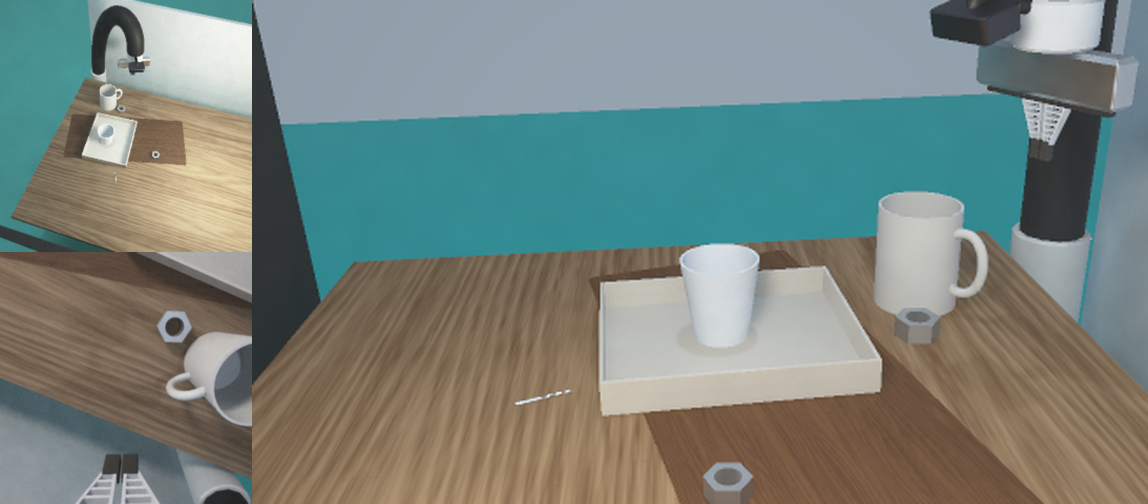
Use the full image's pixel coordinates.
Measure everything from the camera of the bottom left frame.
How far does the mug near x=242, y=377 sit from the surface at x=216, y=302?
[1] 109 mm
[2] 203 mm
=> 1
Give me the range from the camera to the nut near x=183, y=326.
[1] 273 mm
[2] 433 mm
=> 1
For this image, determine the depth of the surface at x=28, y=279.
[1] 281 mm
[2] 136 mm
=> 1
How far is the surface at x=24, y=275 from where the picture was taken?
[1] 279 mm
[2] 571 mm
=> 1
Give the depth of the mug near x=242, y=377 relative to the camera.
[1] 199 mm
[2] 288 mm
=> 2
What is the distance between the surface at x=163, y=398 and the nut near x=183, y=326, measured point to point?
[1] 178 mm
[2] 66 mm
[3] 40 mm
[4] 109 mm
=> 4
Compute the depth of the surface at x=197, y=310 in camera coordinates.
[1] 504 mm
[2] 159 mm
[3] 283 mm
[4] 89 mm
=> 3
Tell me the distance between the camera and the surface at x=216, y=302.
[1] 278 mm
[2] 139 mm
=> 1
